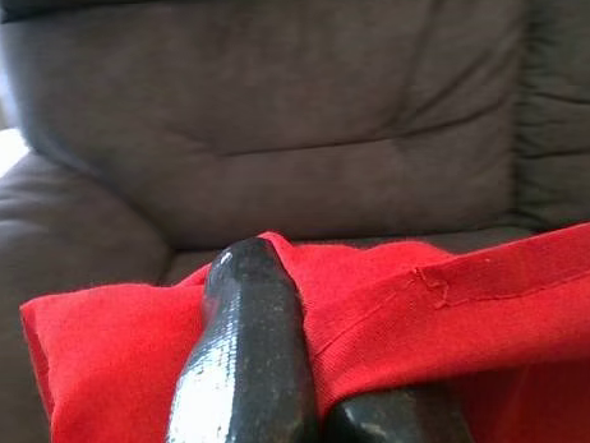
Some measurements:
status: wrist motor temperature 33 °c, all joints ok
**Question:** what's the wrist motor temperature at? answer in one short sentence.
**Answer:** the wrist motor temperature is 33 °c.

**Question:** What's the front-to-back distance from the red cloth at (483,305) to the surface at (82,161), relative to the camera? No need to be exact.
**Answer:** 24in

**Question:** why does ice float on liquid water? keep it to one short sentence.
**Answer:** ice floats because it's less dense than liquid water.

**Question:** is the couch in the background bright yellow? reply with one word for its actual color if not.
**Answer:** brown

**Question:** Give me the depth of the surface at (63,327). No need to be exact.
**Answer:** 4in

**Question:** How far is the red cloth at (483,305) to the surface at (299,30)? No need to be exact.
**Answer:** 23in

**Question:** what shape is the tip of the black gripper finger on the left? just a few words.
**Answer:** rounded and tapered

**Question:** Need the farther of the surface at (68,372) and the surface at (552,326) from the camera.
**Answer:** the surface at (68,372)

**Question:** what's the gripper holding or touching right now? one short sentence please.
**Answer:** the gripper is touching a piece of red fabric.

